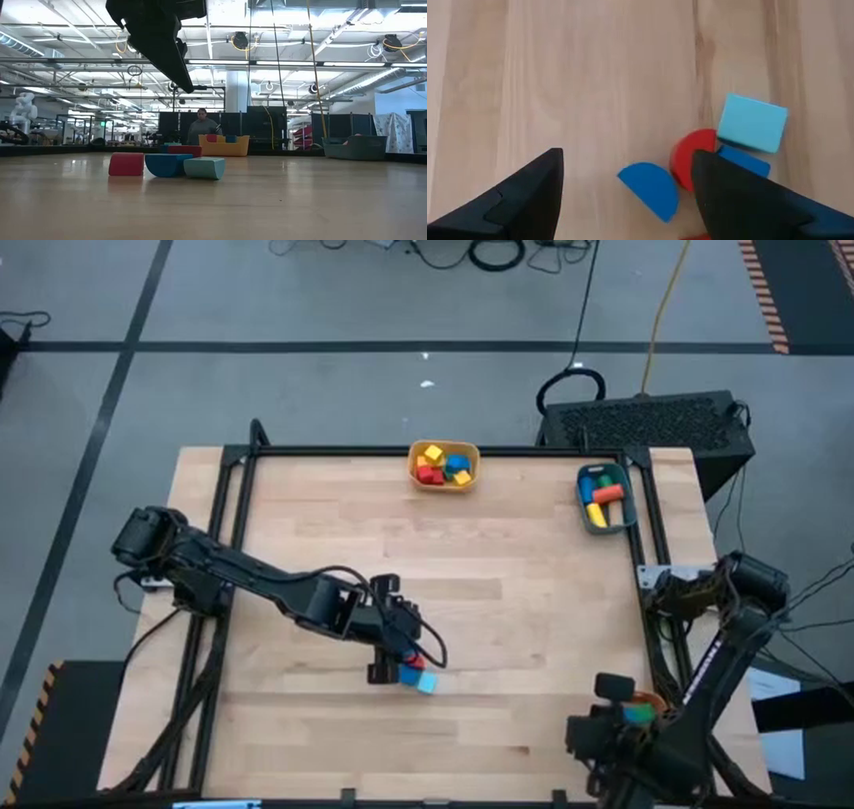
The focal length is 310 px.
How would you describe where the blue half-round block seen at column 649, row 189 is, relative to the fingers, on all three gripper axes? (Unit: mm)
Right 19 mm; down 45 mm; forward 54 mm
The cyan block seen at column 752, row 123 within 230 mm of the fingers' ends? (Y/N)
Y
